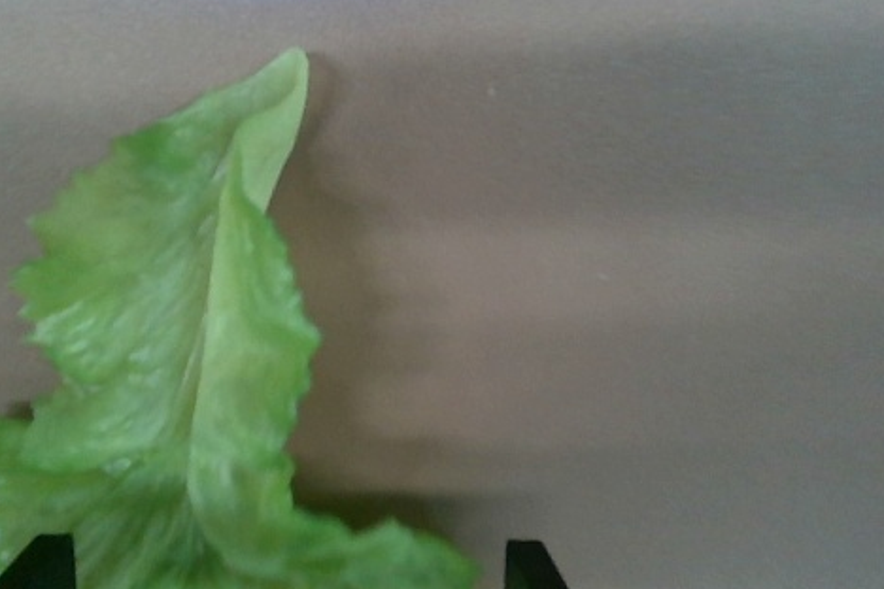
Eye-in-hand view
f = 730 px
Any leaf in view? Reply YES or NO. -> YES
